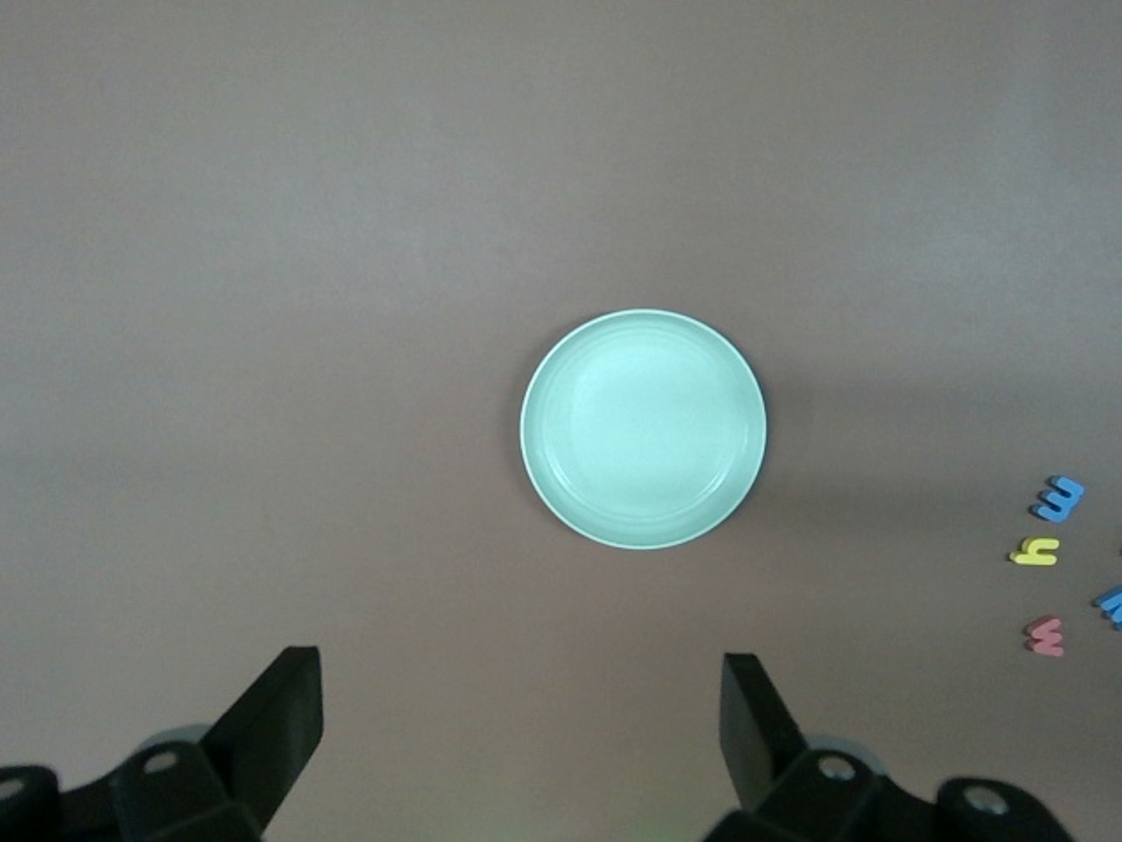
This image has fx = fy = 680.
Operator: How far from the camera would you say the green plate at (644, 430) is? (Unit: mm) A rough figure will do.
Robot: 574 millimetres.
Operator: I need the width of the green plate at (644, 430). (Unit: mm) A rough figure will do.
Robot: 200 millimetres.
